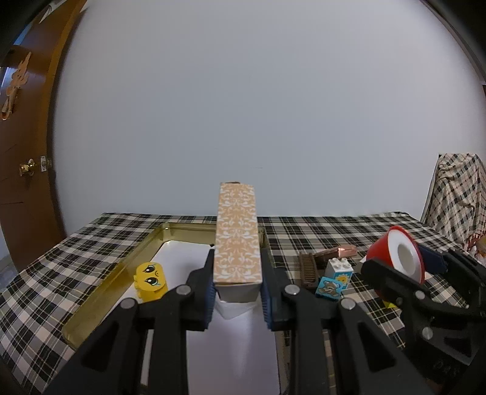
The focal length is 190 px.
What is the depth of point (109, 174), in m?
0.478
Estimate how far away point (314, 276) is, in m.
0.238
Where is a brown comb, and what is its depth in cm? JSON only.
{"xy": [309, 277], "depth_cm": 23.7}
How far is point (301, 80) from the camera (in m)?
0.398
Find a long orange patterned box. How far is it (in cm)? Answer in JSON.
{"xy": [237, 272], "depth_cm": 8.9}
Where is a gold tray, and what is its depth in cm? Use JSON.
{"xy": [107, 294], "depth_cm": 15.9}
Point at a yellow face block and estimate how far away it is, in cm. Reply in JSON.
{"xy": [149, 279], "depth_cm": 19.6}
